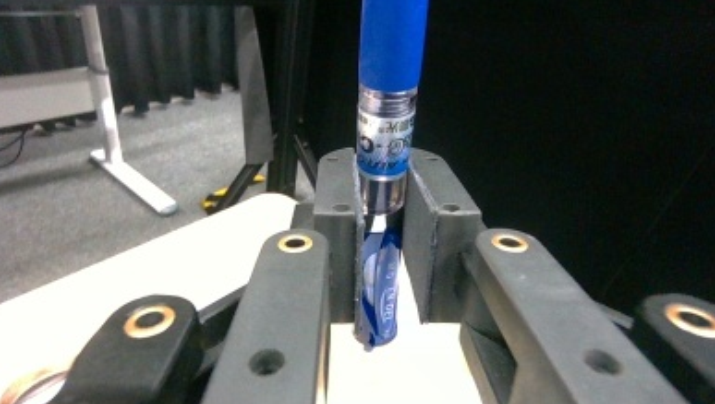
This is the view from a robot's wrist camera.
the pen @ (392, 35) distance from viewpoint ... 2.6 in
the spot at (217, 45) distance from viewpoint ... 89.1 in
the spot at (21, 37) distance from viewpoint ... 59.1 in
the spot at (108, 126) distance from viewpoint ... 56.5 in
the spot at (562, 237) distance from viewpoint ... 33.2 in
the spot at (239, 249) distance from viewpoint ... 13.8 in
